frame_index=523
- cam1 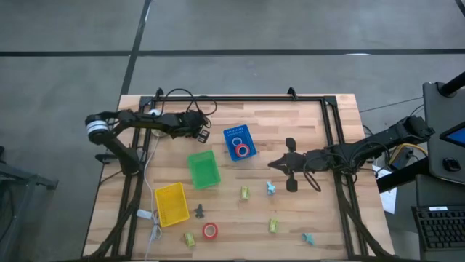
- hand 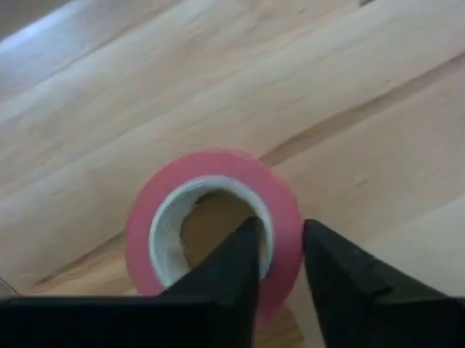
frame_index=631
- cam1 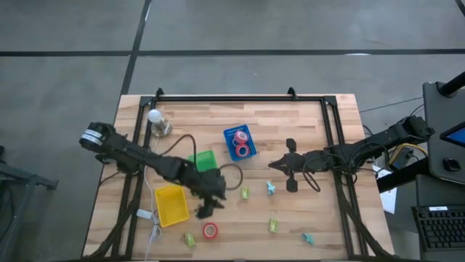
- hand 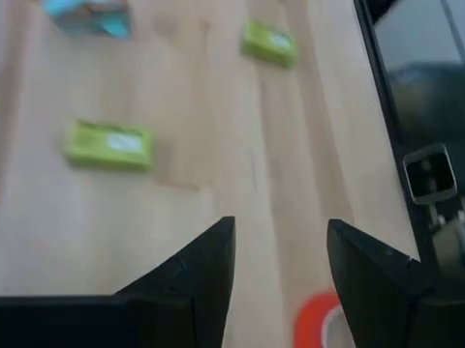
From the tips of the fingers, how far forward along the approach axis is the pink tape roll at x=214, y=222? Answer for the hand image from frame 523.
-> 0.019 m
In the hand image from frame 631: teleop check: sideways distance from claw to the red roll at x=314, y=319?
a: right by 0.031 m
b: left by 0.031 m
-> a
